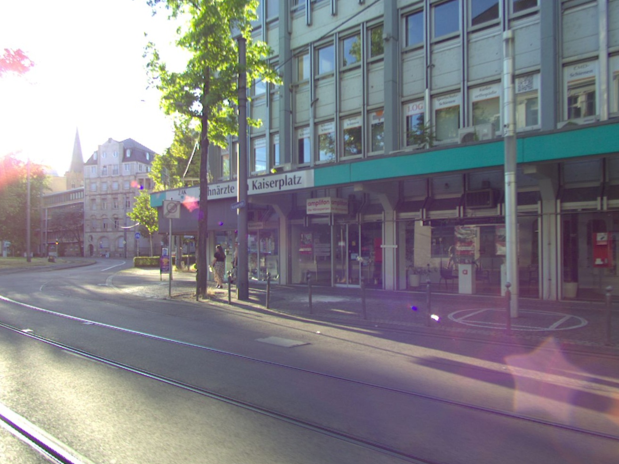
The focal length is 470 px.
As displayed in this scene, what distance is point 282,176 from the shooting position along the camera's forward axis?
1760 cm

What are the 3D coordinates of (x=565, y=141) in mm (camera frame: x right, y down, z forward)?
(5443, -1870, 10567)

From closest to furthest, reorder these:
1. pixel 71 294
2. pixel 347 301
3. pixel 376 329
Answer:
pixel 376 329, pixel 347 301, pixel 71 294

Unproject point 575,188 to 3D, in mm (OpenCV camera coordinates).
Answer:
(7006, -1111, 13043)

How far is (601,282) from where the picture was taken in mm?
14536

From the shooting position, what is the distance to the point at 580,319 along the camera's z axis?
11.1 m

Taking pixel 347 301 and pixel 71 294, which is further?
pixel 71 294

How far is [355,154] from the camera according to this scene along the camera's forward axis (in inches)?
814

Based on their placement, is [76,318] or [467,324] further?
[76,318]

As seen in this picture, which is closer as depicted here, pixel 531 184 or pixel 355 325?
pixel 355 325

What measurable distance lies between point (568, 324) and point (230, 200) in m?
11.0

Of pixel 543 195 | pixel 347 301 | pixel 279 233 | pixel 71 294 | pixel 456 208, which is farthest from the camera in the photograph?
pixel 71 294

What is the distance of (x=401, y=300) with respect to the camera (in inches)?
625

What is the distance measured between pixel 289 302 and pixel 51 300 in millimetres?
9490

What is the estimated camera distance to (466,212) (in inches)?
552

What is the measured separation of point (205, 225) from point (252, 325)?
5055 millimetres

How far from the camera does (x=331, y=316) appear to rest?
12.7 metres

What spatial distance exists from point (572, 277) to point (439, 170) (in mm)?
5133

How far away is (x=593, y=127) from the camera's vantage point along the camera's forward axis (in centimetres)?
1168

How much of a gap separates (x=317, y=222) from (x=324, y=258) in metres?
2.19

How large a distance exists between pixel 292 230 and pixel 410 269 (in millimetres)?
4893

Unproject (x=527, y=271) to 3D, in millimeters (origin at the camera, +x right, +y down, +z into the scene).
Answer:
(8707, 1548, 19543)

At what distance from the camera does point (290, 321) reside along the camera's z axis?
39.0 ft
